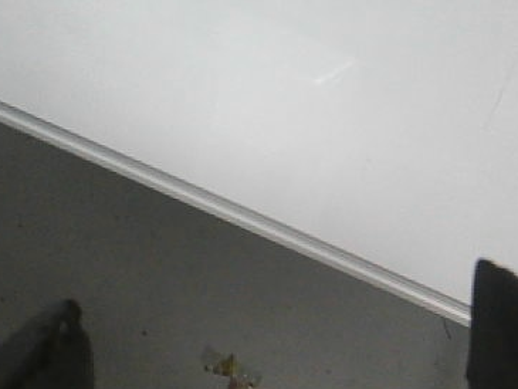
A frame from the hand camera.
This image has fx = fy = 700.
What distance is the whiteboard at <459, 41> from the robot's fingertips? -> 271 mm
